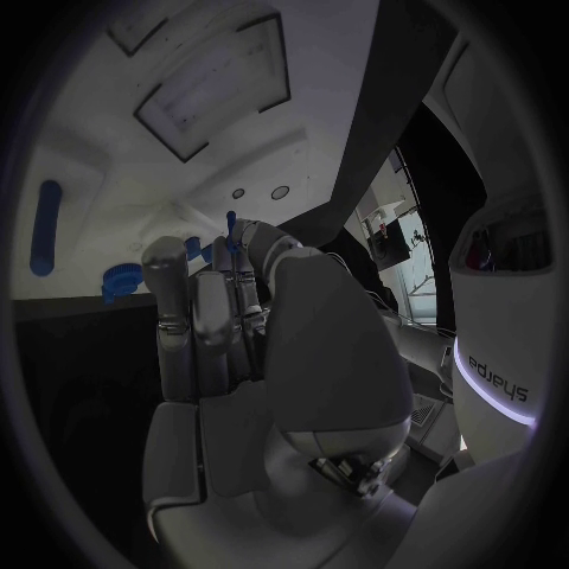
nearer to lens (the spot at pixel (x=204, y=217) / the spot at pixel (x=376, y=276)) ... The spot at pixel (x=204, y=217)
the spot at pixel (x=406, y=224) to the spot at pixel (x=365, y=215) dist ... 160 centimetres
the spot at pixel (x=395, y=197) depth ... 126 centimetres
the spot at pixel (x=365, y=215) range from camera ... 140 centimetres
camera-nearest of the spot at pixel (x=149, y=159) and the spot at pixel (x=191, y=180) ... The spot at pixel (x=149, y=159)
